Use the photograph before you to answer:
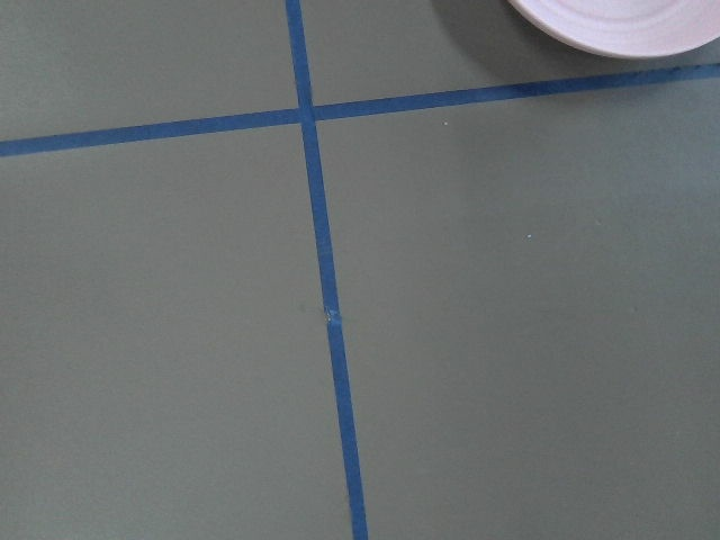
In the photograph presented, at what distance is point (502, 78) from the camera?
1.184 ft

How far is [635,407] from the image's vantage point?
365 mm

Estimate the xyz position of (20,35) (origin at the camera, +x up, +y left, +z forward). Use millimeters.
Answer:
(154, 220, 337)

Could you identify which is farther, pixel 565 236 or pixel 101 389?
pixel 565 236

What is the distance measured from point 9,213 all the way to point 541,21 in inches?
14.16

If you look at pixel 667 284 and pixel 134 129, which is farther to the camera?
pixel 667 284

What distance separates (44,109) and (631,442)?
454mm

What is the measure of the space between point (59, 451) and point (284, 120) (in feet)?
0.851

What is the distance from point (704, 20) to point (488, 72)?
14.8cm

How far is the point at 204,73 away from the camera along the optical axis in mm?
345

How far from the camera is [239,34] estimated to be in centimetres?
34.7

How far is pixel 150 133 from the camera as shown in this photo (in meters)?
0.342

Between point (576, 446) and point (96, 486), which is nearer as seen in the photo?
point (96, 486)

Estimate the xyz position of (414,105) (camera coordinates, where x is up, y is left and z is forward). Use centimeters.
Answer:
(11.4, -3.7, 35.6)

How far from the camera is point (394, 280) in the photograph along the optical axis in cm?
35.4

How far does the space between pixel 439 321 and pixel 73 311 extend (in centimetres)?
23.9

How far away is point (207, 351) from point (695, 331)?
0.339 metres

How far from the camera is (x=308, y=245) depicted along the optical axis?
1.146 feet

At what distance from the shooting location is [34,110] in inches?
13.27

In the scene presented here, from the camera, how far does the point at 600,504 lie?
1.189 ft

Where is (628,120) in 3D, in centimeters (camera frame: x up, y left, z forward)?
(10.7, -18.8, 36.7)
